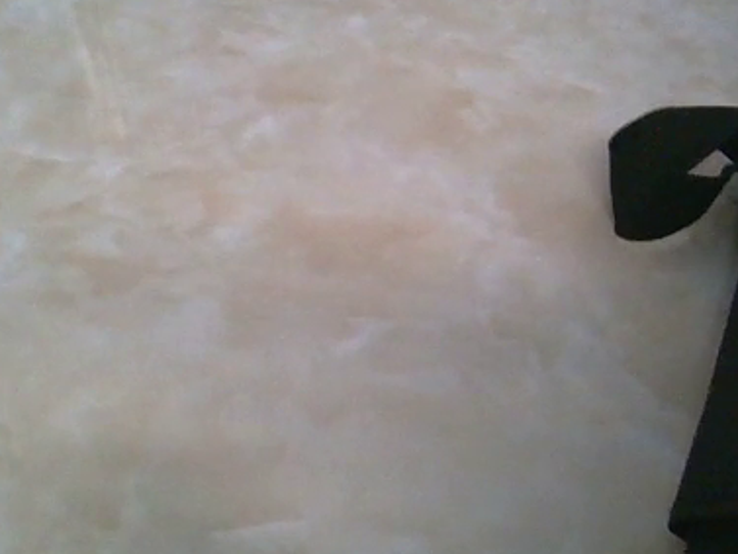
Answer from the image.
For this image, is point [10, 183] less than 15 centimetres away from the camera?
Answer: no
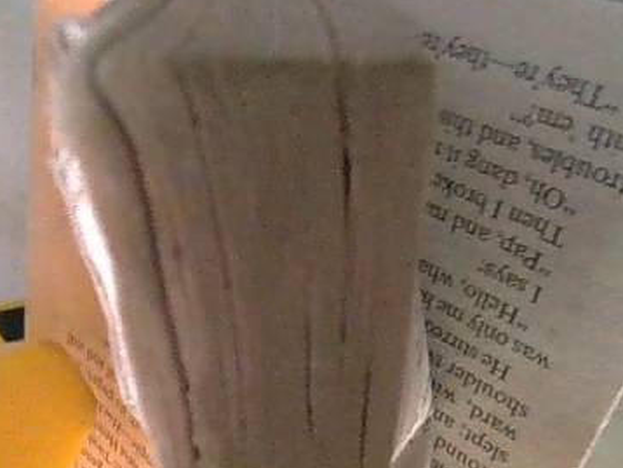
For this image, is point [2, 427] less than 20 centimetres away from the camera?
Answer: yes
